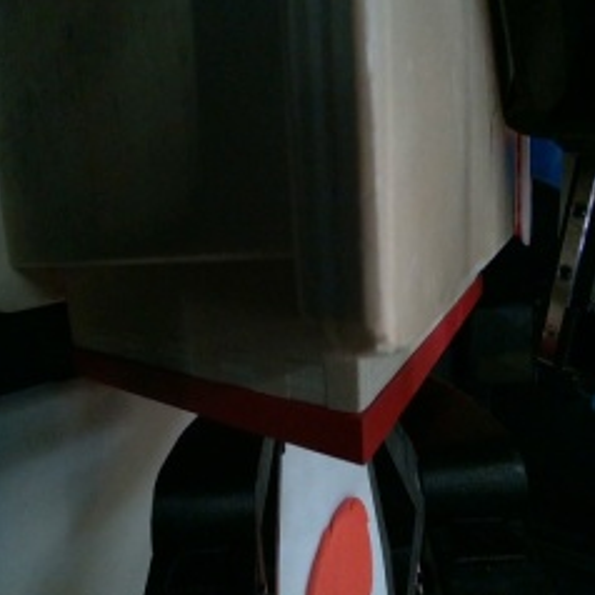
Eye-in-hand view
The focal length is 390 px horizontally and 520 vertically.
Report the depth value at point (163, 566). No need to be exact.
Maybe 0.07 m.
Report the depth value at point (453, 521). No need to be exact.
Maybe 0.07 m.
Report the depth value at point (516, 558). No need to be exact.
Maybe 0.07 m.
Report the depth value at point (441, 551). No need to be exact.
Maybe 0.07 m.
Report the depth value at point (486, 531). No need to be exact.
Maybe 0.07 m.
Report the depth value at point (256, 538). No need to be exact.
Maybe 0.07 m.
